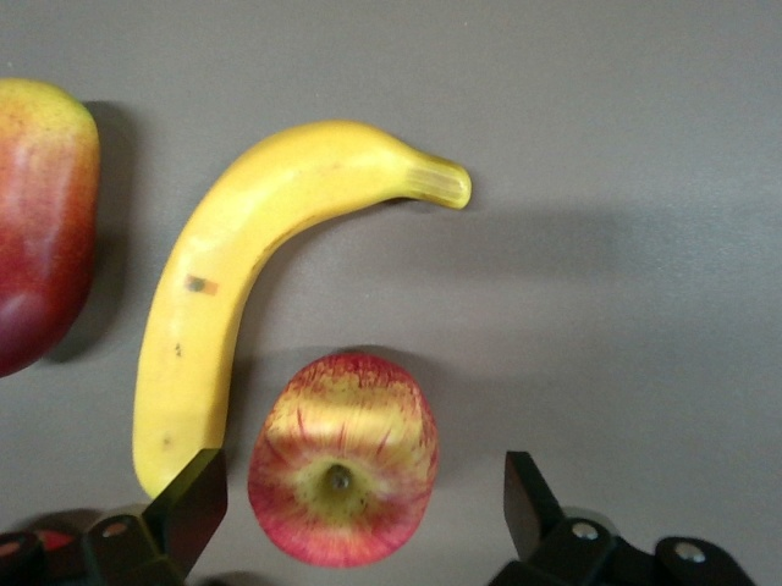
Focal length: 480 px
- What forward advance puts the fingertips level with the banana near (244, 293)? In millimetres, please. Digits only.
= 31
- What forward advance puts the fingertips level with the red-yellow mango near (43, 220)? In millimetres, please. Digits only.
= 17
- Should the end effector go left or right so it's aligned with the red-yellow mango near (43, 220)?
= left
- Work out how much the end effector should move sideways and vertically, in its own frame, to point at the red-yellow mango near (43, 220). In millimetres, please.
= 120 to the left; 90 up
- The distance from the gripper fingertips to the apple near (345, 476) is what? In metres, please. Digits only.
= 0.007
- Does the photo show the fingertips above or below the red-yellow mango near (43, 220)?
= below
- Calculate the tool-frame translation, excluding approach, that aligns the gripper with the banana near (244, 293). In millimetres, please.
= 50 to the left; 62 up
